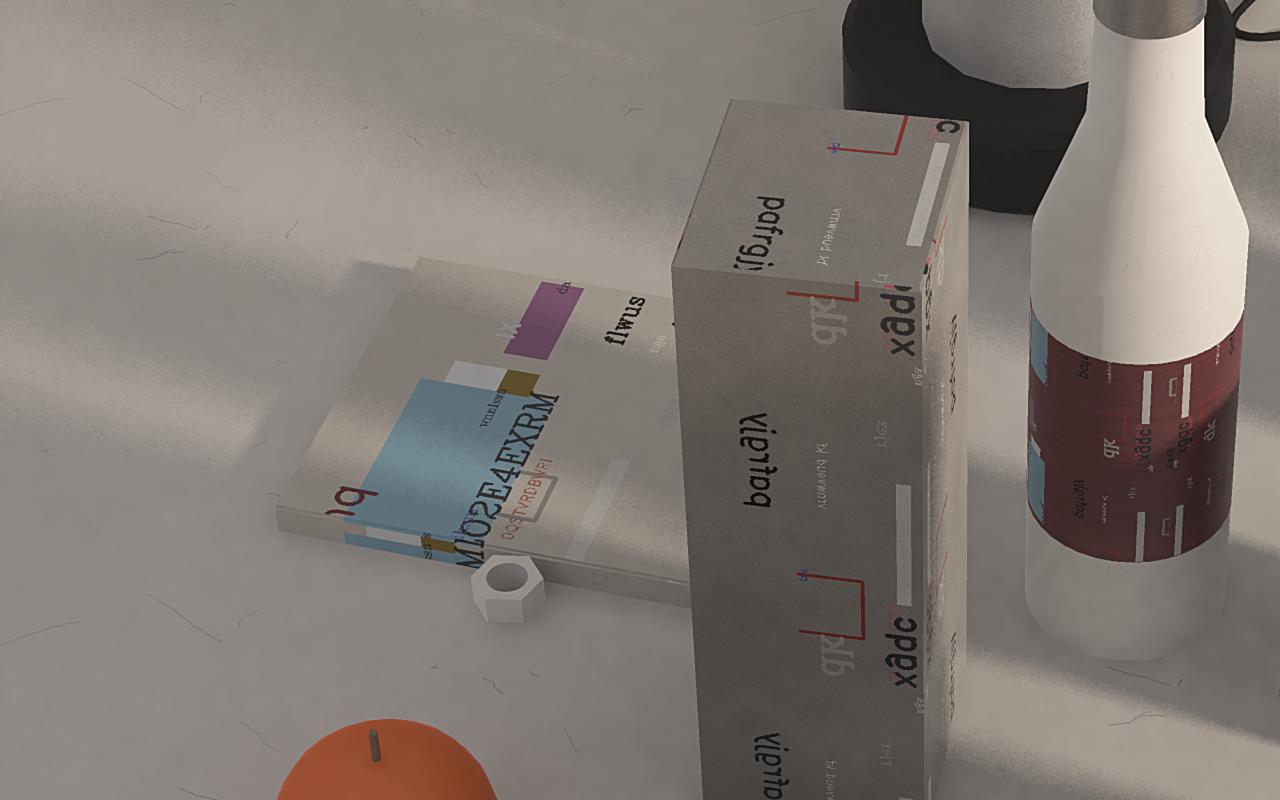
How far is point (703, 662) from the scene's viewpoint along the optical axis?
3.427 ft

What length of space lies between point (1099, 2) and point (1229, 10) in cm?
33.0

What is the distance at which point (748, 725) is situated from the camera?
105.7cm

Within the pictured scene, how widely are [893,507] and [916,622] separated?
0.135ft

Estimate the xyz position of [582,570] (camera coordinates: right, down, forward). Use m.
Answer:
(-0.017, 0.052, 1.155)

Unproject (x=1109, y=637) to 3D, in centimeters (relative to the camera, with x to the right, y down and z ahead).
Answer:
(13.8, 7.0, 111.9)

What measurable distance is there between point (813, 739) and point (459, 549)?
160mm

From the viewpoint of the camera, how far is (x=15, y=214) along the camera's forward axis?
1317mm

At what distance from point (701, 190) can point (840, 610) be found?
4.91 inches

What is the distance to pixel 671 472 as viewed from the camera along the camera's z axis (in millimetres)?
1182

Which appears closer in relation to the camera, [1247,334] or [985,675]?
[985,675]

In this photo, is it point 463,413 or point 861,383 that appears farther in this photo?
point 463,413

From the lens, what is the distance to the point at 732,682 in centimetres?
104.7

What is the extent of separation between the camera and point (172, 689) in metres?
1.136

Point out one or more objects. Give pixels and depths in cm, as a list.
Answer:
- nut [506,577]: 115.9 cm

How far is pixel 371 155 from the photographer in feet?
4.371

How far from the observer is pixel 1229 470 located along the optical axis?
3.601 ft

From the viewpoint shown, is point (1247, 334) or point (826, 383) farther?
point (1247, 334)
